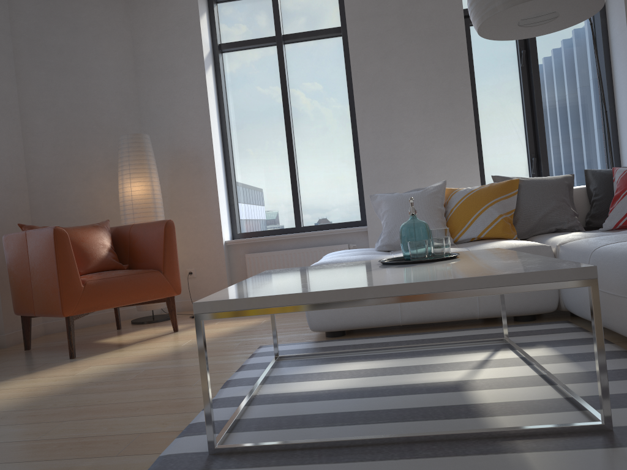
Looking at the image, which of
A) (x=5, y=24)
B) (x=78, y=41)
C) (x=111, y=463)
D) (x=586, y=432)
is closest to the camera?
(x=586, y=432)

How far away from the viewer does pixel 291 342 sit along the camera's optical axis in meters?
3.05

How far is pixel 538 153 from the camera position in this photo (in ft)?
16.3

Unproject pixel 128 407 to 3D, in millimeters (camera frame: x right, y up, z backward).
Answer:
(-721, -673, -2120)

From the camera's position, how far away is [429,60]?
4675mm

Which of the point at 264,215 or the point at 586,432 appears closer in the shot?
the point at 586,432

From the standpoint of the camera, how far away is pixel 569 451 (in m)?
1.32

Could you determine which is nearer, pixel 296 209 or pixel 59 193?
pixel 59 193

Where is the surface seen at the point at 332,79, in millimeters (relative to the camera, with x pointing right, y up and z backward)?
(180, 1496, -5232)

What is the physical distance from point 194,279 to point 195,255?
0.22m

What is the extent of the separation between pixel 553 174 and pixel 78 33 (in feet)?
14.5

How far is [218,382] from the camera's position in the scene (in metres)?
2.35

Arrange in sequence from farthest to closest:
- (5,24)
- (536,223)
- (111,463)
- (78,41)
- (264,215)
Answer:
(264,215), (78,41), (5,24), (536,223), (111,463)

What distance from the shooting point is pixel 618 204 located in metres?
3.23

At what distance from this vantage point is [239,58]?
209 inches

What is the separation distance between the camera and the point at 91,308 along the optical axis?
10.8 ft

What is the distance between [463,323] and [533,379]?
117 centimetres

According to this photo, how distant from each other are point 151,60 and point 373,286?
4.20 m

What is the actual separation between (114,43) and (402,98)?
103 inches

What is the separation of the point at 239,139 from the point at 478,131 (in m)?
2.28

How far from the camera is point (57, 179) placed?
448 centimetres

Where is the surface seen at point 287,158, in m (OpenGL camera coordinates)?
(-0.25, 0.75, -5.29)
